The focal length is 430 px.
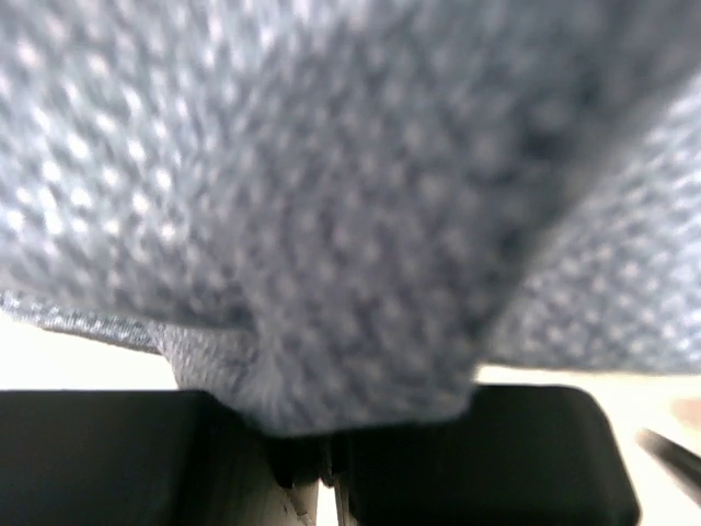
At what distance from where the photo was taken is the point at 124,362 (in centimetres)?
17.6

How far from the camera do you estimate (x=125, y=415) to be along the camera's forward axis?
35 mm

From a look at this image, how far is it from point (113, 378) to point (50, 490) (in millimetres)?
165

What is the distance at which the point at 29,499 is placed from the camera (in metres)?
0.030

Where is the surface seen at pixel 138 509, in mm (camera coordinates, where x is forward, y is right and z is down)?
(36, -17, 20)

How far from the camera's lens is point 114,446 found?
34mm

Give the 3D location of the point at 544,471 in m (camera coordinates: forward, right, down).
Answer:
(0.031, 0.015, 0.015)

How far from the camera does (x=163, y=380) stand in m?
0.180

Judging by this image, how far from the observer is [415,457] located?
0.032 meters

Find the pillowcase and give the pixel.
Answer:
[351, 196]

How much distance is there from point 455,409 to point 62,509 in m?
0.029

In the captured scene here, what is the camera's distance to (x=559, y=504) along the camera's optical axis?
0.030 m

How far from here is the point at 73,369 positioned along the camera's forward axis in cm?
17.3
